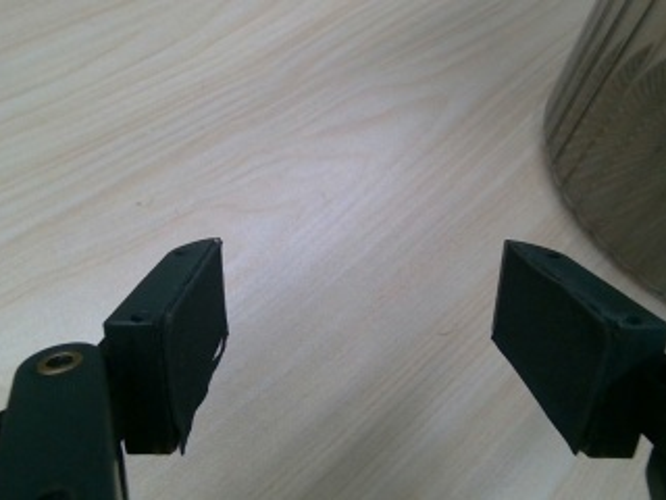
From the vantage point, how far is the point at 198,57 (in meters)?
0.23

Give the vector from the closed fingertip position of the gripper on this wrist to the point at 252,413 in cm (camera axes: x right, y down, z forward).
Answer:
(-3.2, 4.3, 2.6)

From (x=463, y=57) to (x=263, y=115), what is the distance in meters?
0.11

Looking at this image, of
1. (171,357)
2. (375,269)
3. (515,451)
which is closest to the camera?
(171,357)

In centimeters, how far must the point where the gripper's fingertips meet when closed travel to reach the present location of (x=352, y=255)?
5.8

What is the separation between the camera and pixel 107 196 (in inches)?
7.05

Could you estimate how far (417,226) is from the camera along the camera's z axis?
179 mm

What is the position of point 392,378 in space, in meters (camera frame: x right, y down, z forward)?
(0.019, 0.042, 0.148)

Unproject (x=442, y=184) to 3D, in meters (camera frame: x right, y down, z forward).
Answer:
(0.046, -0.028, 0.191)

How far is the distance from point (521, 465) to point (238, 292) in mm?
106

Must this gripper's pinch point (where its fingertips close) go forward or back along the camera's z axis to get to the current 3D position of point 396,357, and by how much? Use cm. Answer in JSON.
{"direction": "forward", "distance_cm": 3.8}

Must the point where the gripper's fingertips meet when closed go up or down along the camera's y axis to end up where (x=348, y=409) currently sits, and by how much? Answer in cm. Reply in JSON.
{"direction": "down", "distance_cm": 4.3}

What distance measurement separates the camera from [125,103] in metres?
0.21

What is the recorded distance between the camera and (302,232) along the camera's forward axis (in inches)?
6.90

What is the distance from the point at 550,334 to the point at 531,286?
10 mm

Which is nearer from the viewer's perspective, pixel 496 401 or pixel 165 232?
pixel 496 401

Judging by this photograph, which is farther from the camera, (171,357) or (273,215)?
(273,215)

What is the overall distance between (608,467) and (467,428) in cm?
4.3

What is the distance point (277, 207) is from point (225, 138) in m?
0.04

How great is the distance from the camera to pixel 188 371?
77 millimetres

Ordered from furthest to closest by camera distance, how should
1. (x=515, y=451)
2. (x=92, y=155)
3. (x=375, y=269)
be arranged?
(x=92, y=155)
(x=375, y=269)
(x=515, y=451)

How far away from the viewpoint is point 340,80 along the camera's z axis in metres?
0.22

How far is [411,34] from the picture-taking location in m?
0.24

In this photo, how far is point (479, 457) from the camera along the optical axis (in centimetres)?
13.7

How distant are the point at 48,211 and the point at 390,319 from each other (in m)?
0.14

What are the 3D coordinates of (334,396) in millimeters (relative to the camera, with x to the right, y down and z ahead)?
(0, 47, 144)
